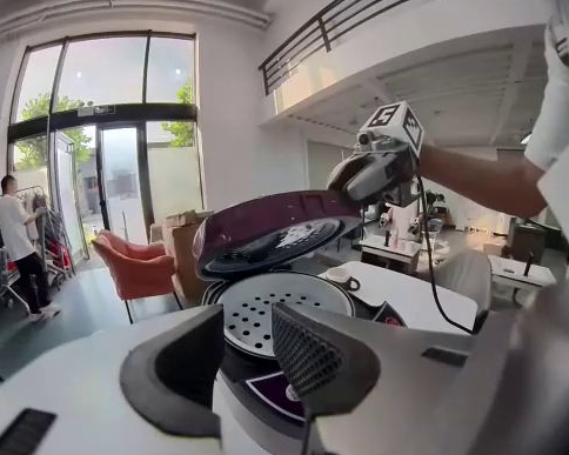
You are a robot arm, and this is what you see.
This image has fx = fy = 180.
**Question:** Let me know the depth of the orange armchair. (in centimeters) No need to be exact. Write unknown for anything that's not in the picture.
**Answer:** 109 cm

